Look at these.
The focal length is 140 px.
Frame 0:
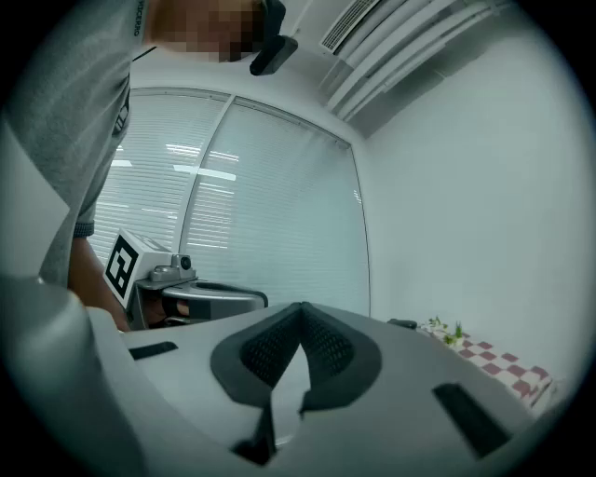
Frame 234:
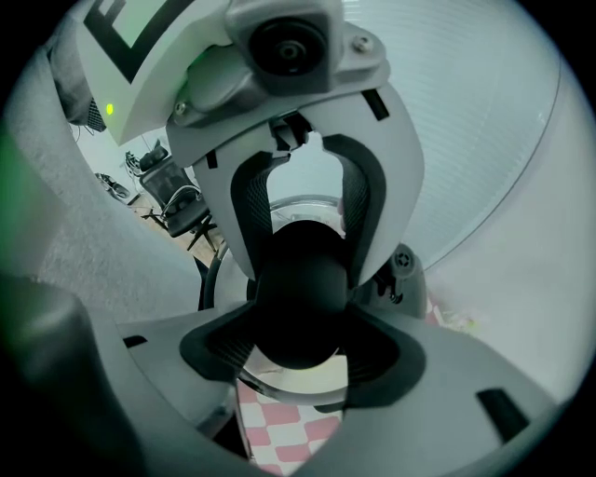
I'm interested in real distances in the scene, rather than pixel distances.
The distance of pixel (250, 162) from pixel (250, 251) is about 6.2 centimeters.
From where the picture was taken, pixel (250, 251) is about 10.2 centimeters away.
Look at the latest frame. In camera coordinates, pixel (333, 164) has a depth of 45.5 centimeters.
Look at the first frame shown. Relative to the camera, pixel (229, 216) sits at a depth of 59.7 centimeters.
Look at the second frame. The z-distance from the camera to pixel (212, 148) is 6.4 centimeters.
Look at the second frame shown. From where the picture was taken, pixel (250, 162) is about 6.9 centimeters away.
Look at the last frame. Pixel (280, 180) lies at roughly 65.1 centimeters from the camera.
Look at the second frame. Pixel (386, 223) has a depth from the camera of 7.4 centimeters.
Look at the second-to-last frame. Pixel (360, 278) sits 90.1 centimeters from the camera.
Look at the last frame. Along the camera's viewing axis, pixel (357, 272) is 9.7 centimeters out.
